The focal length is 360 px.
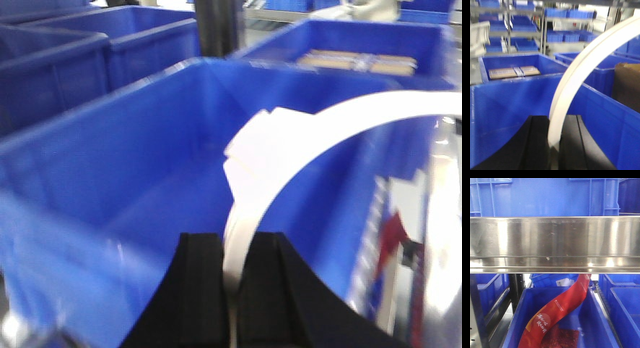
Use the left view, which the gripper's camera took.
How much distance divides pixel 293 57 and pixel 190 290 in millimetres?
903

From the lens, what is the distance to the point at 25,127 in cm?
60.8

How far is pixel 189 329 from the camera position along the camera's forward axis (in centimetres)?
7.4

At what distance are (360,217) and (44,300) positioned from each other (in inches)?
11.27

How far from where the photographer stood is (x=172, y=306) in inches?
3.20

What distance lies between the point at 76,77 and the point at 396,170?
0.575 metres

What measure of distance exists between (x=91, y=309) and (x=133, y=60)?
597 mm

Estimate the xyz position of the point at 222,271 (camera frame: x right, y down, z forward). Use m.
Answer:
(-0.002, 0.030, 0.098)

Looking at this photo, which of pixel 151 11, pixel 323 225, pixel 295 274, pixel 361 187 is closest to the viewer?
pixel 295 274

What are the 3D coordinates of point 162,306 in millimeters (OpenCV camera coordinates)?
(-15, 32, 81)

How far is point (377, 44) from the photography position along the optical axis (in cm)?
92.5

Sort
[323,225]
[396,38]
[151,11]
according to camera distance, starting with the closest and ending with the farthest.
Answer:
[323,225]
[396,38]
[151,11]

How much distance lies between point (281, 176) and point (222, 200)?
0.432 metres

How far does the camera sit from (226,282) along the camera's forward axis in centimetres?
9.9

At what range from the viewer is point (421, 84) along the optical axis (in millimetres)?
508

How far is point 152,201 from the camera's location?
531mm

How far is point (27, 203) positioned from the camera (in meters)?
0.376

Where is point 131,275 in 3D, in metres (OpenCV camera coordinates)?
(-0.061, 0.069, 0.220)

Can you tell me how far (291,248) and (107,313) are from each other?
0.227 metres

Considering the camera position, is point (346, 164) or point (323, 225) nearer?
point (323, 225)

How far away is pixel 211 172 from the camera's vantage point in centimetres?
59.2

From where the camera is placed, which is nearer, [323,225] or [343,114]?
[343,114]

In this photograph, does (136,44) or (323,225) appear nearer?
(323,225)
